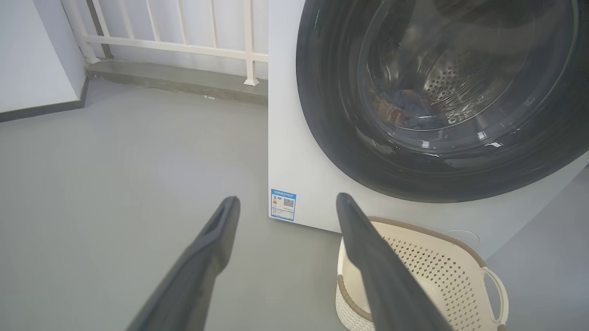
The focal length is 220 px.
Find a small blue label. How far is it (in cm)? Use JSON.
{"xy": [283, 204], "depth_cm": 60.5}
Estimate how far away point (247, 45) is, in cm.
113.2
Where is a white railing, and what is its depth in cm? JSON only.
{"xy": [174, 47], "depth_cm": 123.2}
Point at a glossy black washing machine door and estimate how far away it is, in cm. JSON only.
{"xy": [331, 114], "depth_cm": 39.6}
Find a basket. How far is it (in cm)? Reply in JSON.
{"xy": [428, 276], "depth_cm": 55.3}
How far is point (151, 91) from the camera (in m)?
1.35
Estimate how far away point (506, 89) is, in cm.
35.0
